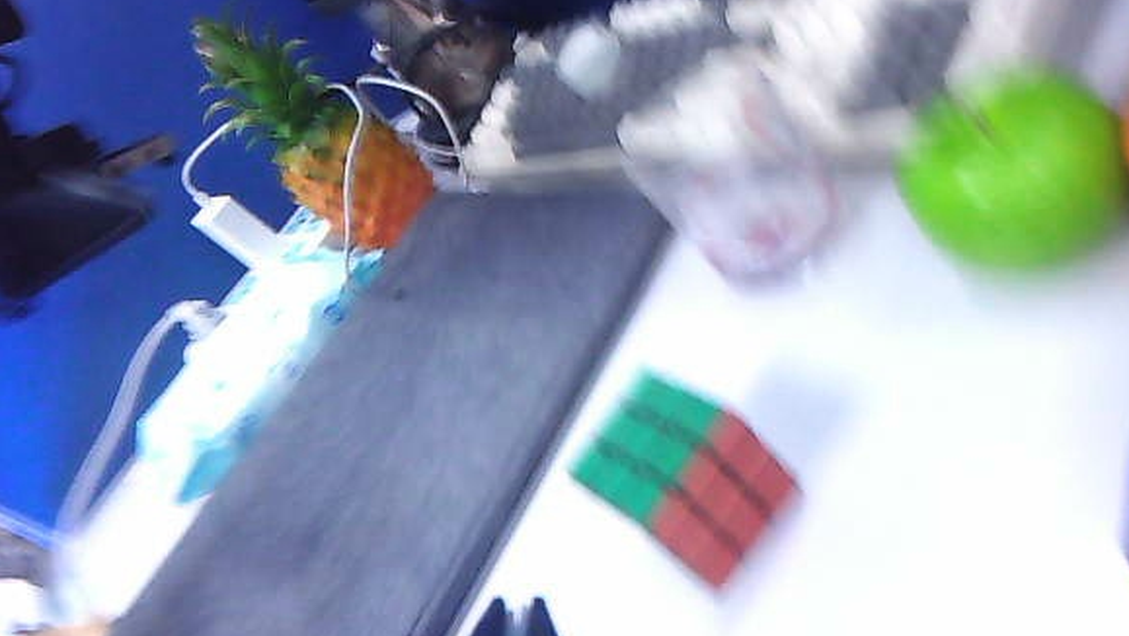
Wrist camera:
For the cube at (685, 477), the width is 0.054 m.
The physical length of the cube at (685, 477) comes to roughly 0.076 m.
